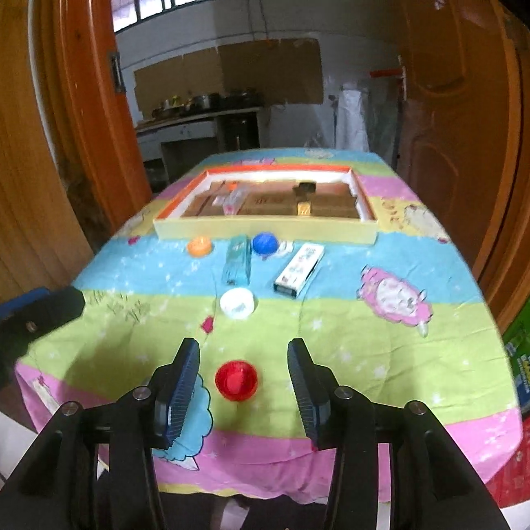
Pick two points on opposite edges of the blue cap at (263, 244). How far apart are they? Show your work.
Actual size: about 3.1 cm
Edges: (252, 244), (278, 244)
Apparent size = 278 - 252 = 26 px
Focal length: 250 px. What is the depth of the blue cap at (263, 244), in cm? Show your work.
Distance = focal length * actual size / apparent size = 250 * 3.1 / 26 = 29.8 cm
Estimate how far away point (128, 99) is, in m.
1.935
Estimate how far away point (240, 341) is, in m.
0.210
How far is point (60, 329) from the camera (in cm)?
23.6
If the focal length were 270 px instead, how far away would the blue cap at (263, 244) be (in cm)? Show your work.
Distance = focal length * actual size / apparent size = 270 * 3.1 / 26 = 32.2 cm
